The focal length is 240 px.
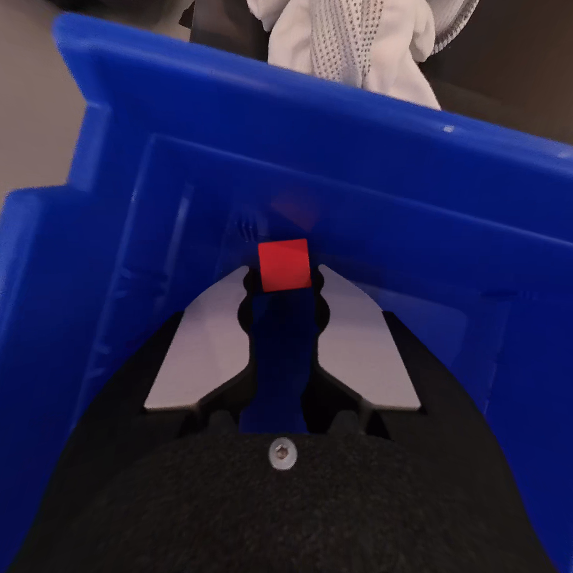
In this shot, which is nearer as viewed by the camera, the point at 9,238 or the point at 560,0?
the point at 9,238

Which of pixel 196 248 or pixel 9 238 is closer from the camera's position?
pixel 9 238

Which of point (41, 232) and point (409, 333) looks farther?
point (409, 333)

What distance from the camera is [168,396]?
64 millimetres

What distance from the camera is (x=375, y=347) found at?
0.255 ft

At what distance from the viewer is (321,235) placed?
0.393 ft

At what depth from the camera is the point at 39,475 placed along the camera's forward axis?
0.214 feet

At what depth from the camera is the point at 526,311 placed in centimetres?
14.2

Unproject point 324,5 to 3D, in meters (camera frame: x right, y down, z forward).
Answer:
(0.016, -0.117, 0.100)

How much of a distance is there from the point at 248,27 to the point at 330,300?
7.04 inches

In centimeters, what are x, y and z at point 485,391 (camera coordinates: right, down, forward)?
(12.6, 6.7, 15.2)

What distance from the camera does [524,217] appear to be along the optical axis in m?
0.07

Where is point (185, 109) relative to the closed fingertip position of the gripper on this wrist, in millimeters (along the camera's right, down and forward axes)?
(-24, -34, -84)

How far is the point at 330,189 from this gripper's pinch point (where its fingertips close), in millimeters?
70

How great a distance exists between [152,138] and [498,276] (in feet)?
0.52

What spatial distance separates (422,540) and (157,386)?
0.07 m

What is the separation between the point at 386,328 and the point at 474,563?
5.6 centimetres

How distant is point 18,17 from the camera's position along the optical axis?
0.477ft

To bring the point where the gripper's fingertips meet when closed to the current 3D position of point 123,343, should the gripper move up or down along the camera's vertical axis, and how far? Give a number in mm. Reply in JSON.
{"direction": "down", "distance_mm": 29}

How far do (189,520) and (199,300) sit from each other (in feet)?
0.23

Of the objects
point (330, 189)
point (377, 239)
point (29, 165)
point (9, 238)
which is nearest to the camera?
point (9, 238)

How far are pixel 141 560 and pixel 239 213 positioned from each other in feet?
0.36

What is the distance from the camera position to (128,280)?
0.08 meters

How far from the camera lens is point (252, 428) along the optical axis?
0.15 meters

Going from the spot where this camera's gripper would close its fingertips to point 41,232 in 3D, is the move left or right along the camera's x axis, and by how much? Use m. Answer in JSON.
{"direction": "left", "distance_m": 0.049}

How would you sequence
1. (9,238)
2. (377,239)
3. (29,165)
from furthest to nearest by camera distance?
(29,165), (377,239), (9,238)

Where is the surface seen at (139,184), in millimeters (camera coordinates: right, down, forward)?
(-44, -31, 72)
